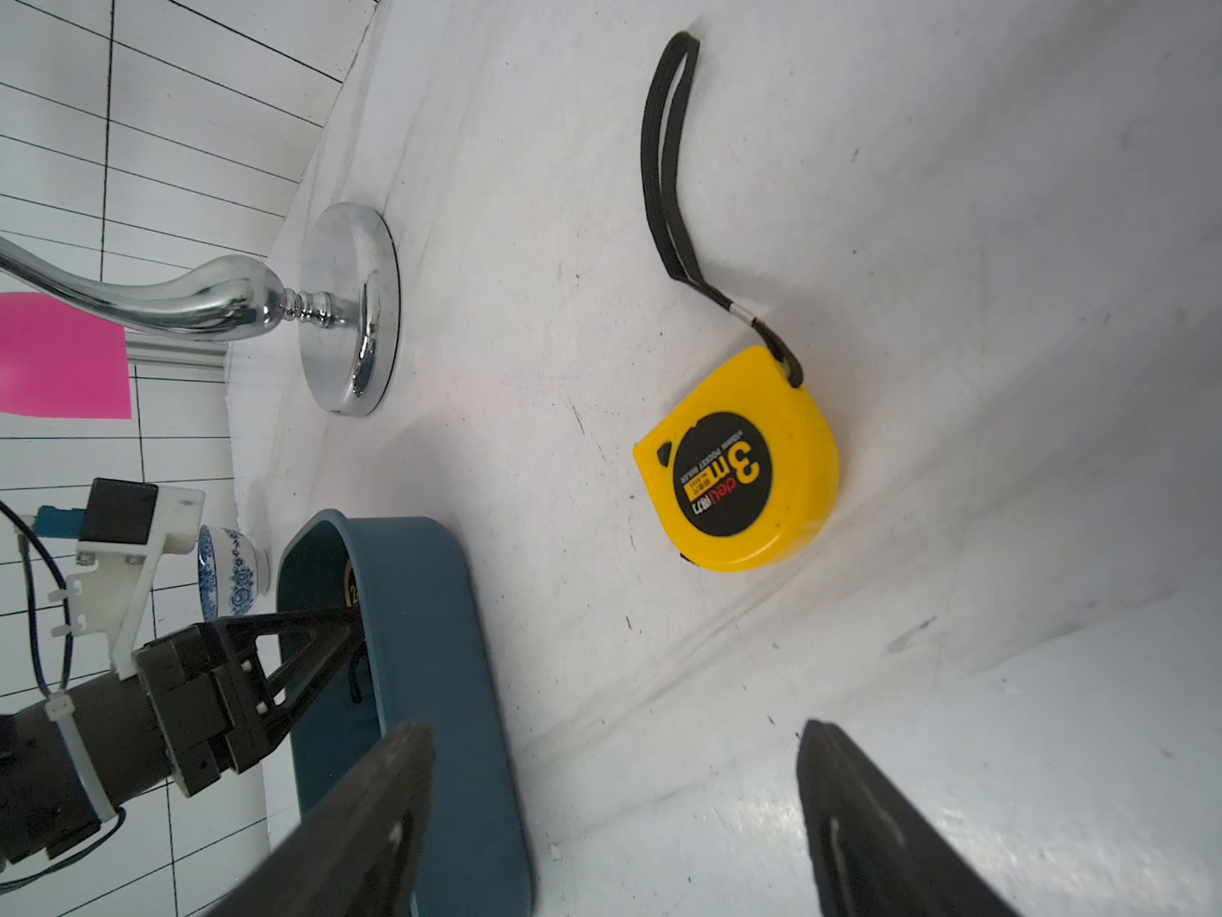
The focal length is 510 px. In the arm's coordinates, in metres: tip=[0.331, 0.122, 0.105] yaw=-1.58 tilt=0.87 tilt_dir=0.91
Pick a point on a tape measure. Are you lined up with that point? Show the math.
Tape measure: pixel (738, 460)
Where the gripper would land if it went straight down: (817, 638)
Error right in the image ≈ -0.011 m
Error up in the image ≈ 0.052 m
Image right, in the arm's axes = (cos(yaw), sin(yaw)) = (cos(-1.58), sin(-1.58)) = (-0.009, -1.000)
Image up, in the arm's axes = (-sin(yaw), cos(yaw)) = (1.000, -0.009)
Move = error right × image right + error up × image up = -0.011 × (-0.009, -1.000) + 0.052 × (1.000, -0.009) = (0.052, 0.011) m
Goal = tip + move = (0.331, 0.122) + (0.052, 0.011) = (0.383, 0.133) m
Length of the move = √(0.052² + 0.011²) = 0.053 m
Lined up (within 0.02 m)? 0.053 ≥ 0.02, so no
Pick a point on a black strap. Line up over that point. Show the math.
Black strap: pixel (657, 160)
Where the gripper would land if it went straight down: (817, 638)
Error right in the image ≈ -0.054 m
Error up in the image ≈ 0.157 m
Image right, in the arm's axes = (cos(yaw), sin(yaw)) = (cos(-1.58), sin(-1.58)) = (-0.009, -1.000)
Image up, in the arm's axes = (-sin(yaw), cos(yaw)) = (1.000, -0.009)
Move = error right × image right + error up × image up = -0.054 × (-0.009, -1.000) + 0.157 × (1.000, -0.009) = (0.157, 0.053) m
Goal = tip + move = (0.331, 0.122) + (0.157, 0.053) = (0.488, 0.175) m
Length of the move = √(0.157² + 0.053²) = 0.166 m
Lined up already (within 0.02 m)? 0.166 ≥ 0.02, so no
